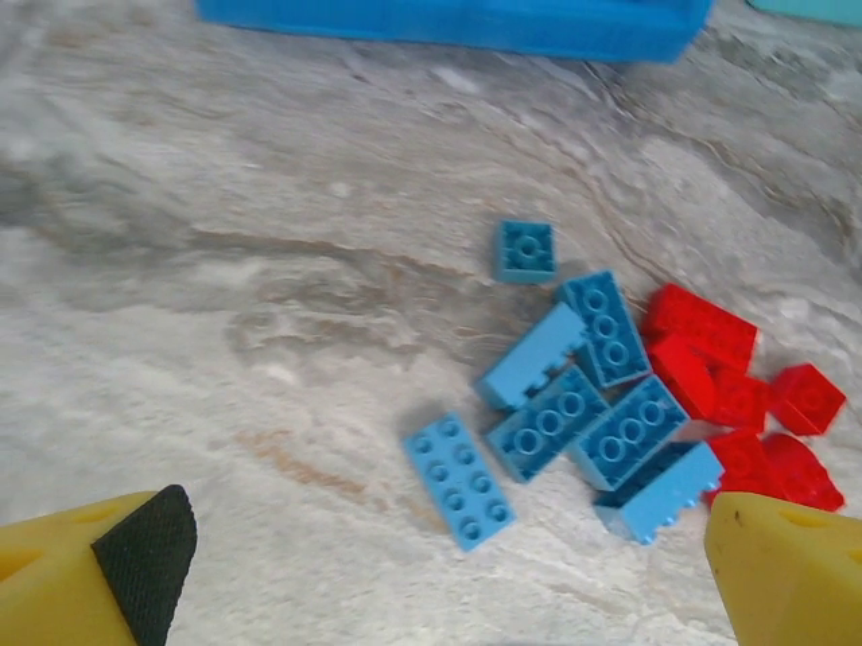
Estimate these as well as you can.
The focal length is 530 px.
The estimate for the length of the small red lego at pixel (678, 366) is 5 cm.
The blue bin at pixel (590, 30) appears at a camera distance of 33 cm.
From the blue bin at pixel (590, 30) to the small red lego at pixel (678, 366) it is 22 cm.
